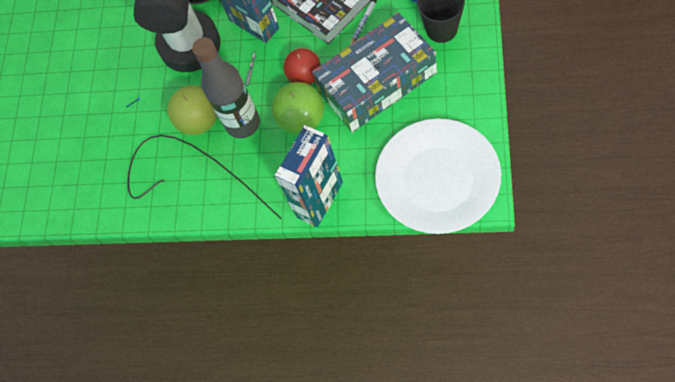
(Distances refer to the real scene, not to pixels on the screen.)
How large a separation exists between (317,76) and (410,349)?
1012mm

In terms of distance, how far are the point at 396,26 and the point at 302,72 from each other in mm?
165

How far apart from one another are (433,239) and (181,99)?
1.057 metres

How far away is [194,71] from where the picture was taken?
1.404m

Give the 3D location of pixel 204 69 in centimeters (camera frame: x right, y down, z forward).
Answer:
(-18.9, -17.3, 118.0)

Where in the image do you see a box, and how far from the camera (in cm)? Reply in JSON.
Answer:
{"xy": [375, 72], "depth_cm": 128.3}

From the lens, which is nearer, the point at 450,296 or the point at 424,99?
the point at 424,99

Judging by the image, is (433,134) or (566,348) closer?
(433,134)

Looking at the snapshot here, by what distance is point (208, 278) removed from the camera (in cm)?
223.9

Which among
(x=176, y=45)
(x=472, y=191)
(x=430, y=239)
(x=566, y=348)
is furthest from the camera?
(x=430, y=239)

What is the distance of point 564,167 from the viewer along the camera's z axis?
87.56 inches

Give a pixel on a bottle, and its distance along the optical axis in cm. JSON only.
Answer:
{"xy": [226, 91], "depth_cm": 121.6}

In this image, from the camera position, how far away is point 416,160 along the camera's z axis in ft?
4.228

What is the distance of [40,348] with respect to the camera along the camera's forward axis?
2227 mm

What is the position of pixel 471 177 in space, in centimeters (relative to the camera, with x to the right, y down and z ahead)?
(20.5, -2.1, 126.6)

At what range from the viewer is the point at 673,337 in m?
2.022

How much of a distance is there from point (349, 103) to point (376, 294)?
0.982 meters

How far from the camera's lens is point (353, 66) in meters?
1.292

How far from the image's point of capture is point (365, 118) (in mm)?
1316
